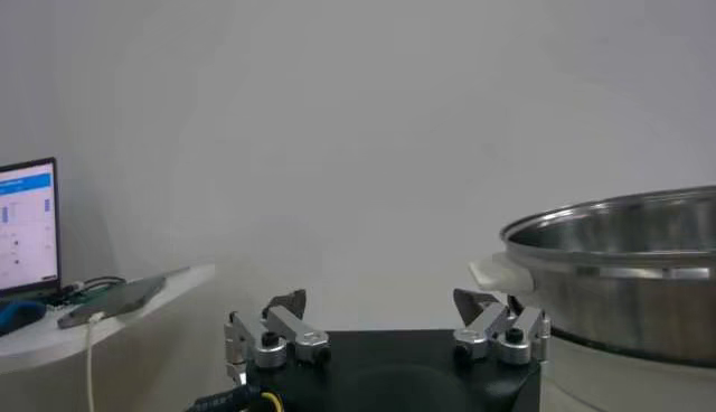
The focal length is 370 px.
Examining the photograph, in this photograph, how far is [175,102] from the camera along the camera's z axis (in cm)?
71.8

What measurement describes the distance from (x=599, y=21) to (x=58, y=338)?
2.871ft

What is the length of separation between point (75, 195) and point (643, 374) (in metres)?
0.95

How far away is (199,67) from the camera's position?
70.7cm

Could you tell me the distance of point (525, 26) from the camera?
639mm

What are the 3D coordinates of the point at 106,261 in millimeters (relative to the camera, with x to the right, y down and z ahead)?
(-531, 108, 759)

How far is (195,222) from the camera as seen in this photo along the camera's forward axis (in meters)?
0.73

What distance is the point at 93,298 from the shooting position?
506 millimetres

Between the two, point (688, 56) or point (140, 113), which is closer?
point (688, 56)

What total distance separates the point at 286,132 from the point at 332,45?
0.18 metres

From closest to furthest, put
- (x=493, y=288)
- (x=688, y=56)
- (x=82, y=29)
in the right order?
1. (x=493, y=288)
2. (x=688, y=56)
3. (x=82, y=29)

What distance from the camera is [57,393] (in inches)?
31.64

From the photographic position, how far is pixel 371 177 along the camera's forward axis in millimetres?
687

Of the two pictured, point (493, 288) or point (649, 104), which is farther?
point (649, 104)

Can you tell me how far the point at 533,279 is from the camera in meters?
0.31

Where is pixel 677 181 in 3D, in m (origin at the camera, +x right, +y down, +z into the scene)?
(0.547, -0.048, 0.629)

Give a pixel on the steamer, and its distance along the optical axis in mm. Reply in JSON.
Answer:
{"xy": [627, 270], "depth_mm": 239}

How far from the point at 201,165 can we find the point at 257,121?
0.468 feet
